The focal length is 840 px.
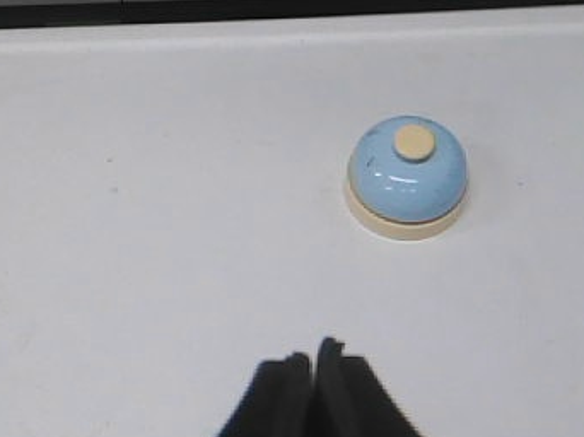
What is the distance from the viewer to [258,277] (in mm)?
411

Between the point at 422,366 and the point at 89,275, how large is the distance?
0.17 metres

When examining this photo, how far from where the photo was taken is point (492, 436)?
368 millimetres

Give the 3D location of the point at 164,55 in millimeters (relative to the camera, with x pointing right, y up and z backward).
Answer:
(-73, 94, -486)

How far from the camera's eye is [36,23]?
50.3cm

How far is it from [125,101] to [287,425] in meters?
0.39

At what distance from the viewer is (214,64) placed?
1.584ft

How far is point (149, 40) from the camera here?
1.614ft

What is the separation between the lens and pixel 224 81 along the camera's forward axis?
476 millimetres

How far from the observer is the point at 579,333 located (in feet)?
1.29

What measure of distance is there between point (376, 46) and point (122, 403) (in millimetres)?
249

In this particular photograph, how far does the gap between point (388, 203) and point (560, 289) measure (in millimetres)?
94

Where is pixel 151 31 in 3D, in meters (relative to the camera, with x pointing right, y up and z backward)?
(-0.083, 0.110, -0.495)

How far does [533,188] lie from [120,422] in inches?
9.35

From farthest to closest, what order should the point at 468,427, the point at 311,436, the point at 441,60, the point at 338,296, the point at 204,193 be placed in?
the point at 441,60, the point at 204,193, the point at 338,296, the point at 468,427, the point at 311,436

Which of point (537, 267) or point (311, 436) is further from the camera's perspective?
point (537, 267)

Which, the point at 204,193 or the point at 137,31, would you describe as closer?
the point at 204,193

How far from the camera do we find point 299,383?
111 mm

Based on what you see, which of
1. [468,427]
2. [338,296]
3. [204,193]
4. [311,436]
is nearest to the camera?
[311,436]

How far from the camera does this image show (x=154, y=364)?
388 mm

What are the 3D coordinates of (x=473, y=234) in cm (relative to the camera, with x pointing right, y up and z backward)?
(9.2, -0.8, -42.3)
